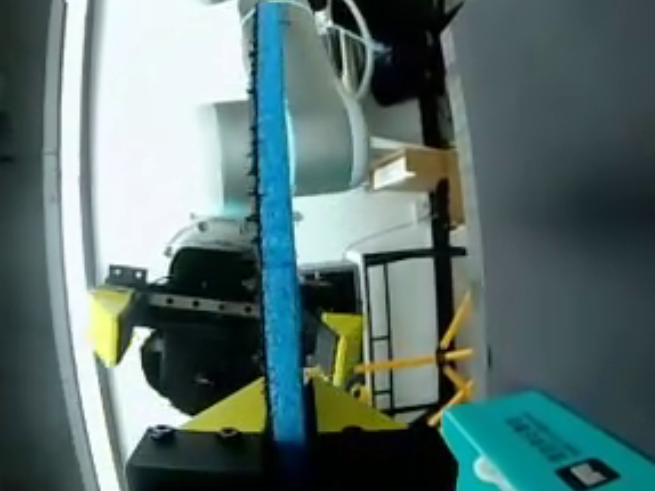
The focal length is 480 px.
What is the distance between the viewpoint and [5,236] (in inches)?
108.02

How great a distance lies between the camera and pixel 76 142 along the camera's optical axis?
272.9 cm

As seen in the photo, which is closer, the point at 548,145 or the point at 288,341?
the point at 288,341

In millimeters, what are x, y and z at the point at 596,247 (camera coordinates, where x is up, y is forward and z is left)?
(-10, 516, -324)

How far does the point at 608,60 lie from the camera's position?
0.437 meters

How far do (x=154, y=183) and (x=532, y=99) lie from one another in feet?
9.544

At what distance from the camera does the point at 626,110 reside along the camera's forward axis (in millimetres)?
425

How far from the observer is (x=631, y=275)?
0.450m

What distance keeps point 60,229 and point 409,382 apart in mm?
2606

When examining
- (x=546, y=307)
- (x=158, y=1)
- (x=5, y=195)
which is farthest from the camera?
(x=158, y=1)

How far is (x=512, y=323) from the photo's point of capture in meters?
0.771

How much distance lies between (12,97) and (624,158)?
348.7 centimetres

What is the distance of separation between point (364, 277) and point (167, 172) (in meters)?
1.515

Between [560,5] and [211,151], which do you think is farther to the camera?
[560,5]

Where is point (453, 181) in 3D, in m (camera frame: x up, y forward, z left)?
(0.343, 2.593, -0.698)

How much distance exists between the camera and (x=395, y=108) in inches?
125.25

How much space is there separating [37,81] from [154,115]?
2.927 feet

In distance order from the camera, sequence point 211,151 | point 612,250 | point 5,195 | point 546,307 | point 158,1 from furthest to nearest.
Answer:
point 158,1, point 5,195, point 546,307, point 612,250, point 211,151

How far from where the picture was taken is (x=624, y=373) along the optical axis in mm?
464

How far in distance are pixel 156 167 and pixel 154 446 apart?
3.288 metres

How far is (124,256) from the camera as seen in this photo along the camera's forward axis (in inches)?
123.58

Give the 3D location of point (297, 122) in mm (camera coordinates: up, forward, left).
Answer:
(110, 421, 26)

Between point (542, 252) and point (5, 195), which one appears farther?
point (5, 195)
